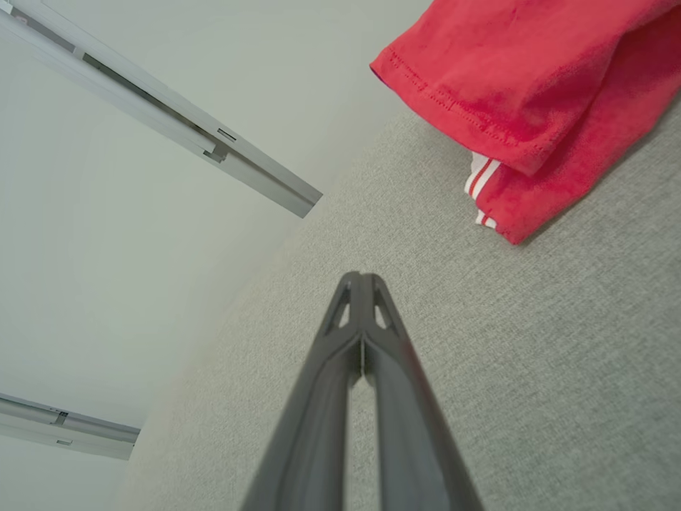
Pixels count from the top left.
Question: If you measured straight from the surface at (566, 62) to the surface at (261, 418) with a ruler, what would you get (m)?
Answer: approximately 0.296 m

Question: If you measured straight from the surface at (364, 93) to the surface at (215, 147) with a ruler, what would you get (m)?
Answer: approximately 0.303 m

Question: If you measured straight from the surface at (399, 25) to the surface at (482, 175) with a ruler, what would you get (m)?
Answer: approximately 0.564 m

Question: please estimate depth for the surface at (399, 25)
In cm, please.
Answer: approximately 61.6 cm

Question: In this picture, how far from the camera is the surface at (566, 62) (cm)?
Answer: approximately 13.5 cm

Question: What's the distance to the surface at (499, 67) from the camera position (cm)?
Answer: approximately 16.1 cm

